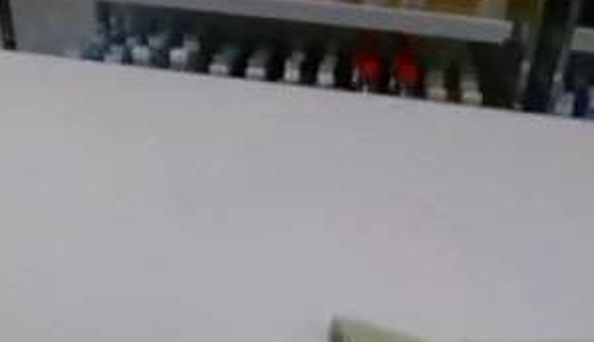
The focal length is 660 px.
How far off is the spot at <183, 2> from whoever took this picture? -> 127.4 cm
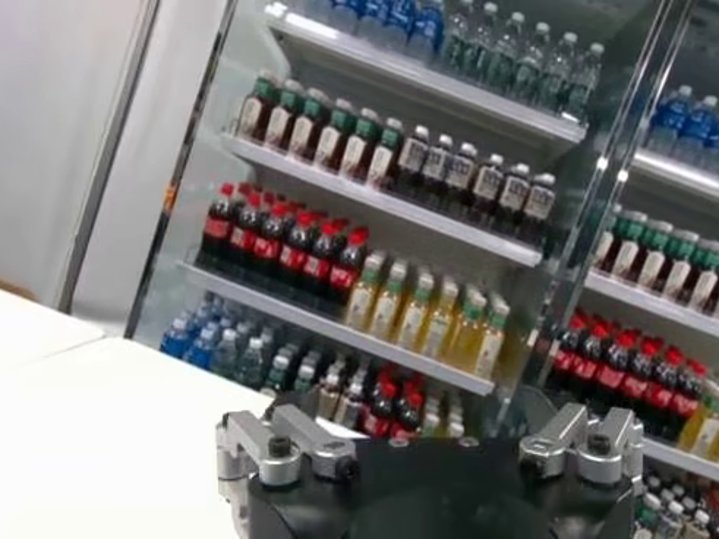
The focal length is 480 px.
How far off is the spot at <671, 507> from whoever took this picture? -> 121.0 cm
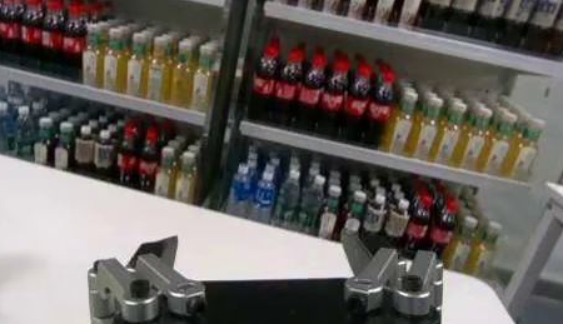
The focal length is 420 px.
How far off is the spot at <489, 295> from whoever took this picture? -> 53.2 cm
